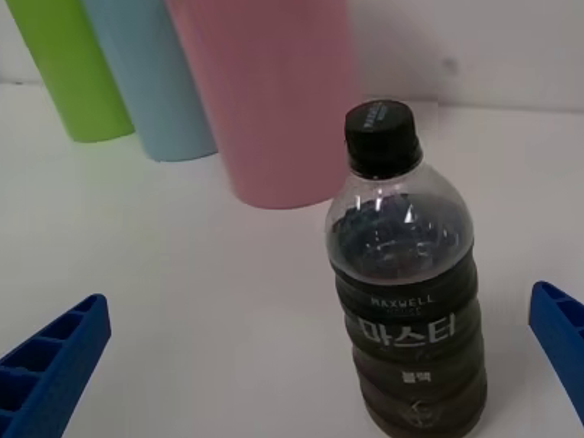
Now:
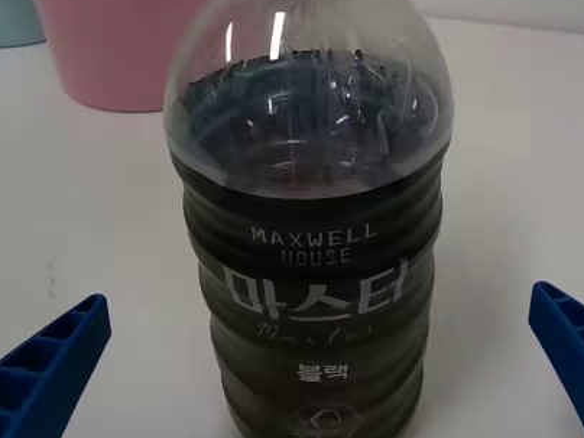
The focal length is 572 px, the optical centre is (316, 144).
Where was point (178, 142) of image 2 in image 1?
[333, 254]
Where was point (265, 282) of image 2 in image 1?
[380, 325]
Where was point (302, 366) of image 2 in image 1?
[404, 373]
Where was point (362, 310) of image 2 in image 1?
[431, 340]
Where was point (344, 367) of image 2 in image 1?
[428, 374]
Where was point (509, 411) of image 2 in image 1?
[548, 414]
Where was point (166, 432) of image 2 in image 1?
[328, 422]
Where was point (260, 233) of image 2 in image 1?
[376, 301]
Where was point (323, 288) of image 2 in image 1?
[409, 328]
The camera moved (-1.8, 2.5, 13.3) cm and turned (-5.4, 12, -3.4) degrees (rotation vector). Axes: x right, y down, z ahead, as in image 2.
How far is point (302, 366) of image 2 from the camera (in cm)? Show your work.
Same point in image 1: (404, 373)
Lens distortion: small
Without the rotation = (404, 373) rotated by (5.4, -12, 3.4) degrees = (271, 312)
Disparity in y = 312 - 366 = -54 px
Pixels from centre = 312 - 144 = 168 px
Depth = (focal length × move down - pixels from centre × move ahead) / disparity = (572 × 2.5 - 168 × 13.3) / (-54) = (1430 - 2234.4) / (-54) = -804.4 / (-54) = 14.9 cm
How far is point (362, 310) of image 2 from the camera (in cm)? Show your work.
Same point in image 1: (431, 340)
Lens distortion: small
Without the rotation = (431, 340) rotated by (5.4, -12, 3.4) degrees = (299, 281)
Disparity in x = 299 - 362 = -63 px
Pixels from centre = 299 - 316 = -17 px
Depth = (focal length × move right - pixels from centre × move ahead) / disparity = (572 × (-1.8) - (-17) × 13.3) / (-63) = (-1029.6 - (-226.1)) / (-63) = -803.5 / (-63) = 12.8 cm
